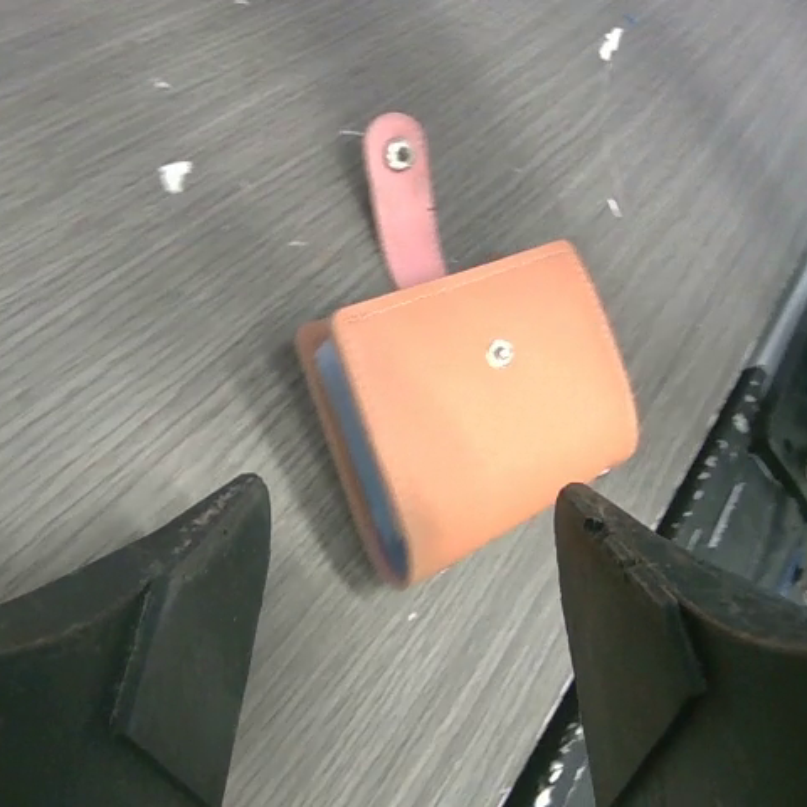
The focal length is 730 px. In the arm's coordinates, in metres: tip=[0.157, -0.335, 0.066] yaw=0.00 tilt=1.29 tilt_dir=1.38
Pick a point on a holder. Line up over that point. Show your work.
Holder: at (407, 522)
Going straight down, the gripper lands at: (299, 534)
Gap right in the picture ≈ 0.017 m
Gap up in the picture ≈ 0.001 m
Picture right, in the arm's axes = (cos(yaw), sin(yaw)) = (cos(0.00), sin(0.00)) = (1.000, 0.000)
Picture up, in the arm's axes = (-sin(yaw), cos(yaw)) = (0.000, 1.000)
Move = gap right × picture right + gap up × picture up = 0.017 × (1.000, 0.000) + 0.001 × (0.000, 1.000) = (0.017, 0.001) m
Goal = tip + move = (0.157, -0.335) + (0.017, 0.001) = (0.174, -0.334) m
Length of the move = √(0.017² + 0.001²) = 0.017 m
Lined up already (within 0.02 m)? 0.017 < 0.02, so yes
